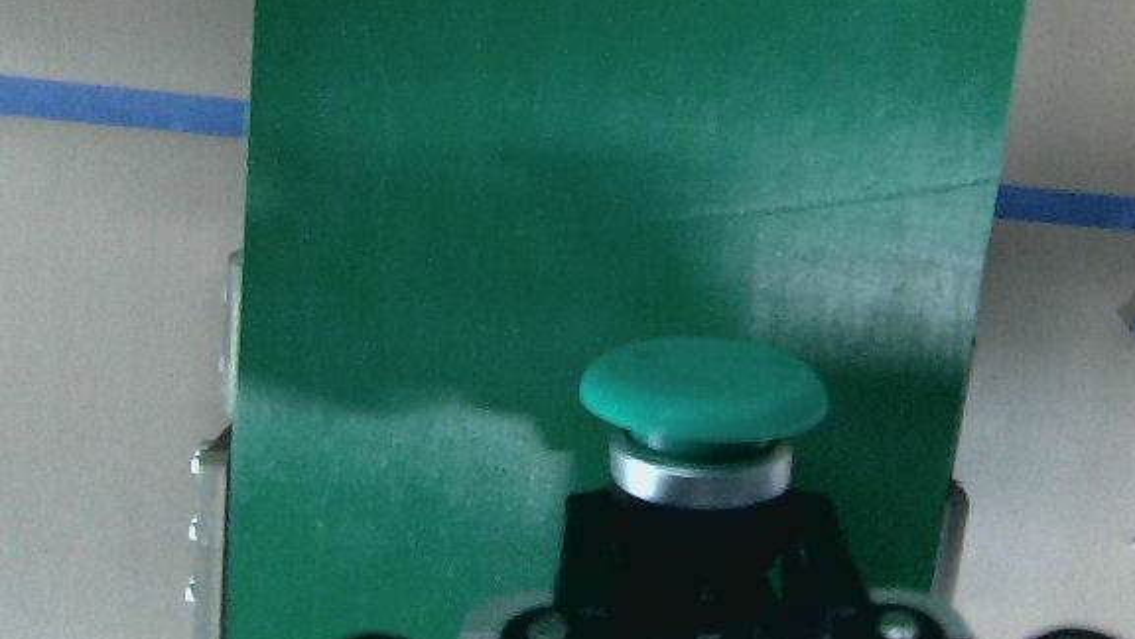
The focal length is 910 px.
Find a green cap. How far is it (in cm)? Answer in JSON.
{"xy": [690, 397], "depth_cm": 15.3}
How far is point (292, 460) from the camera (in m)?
0.179
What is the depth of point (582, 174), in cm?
17.8
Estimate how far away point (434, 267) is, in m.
0.177
